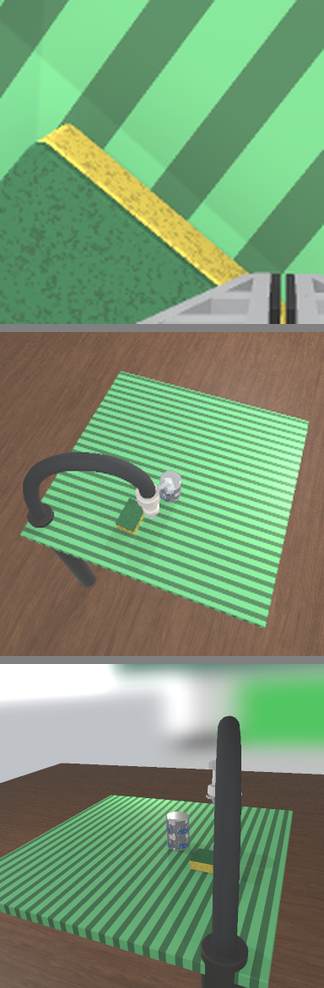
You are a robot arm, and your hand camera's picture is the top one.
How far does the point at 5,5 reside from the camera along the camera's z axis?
264 mm

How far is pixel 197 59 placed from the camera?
10.13 inches

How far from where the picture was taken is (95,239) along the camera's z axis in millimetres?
240

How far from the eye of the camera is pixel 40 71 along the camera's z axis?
0.876ft
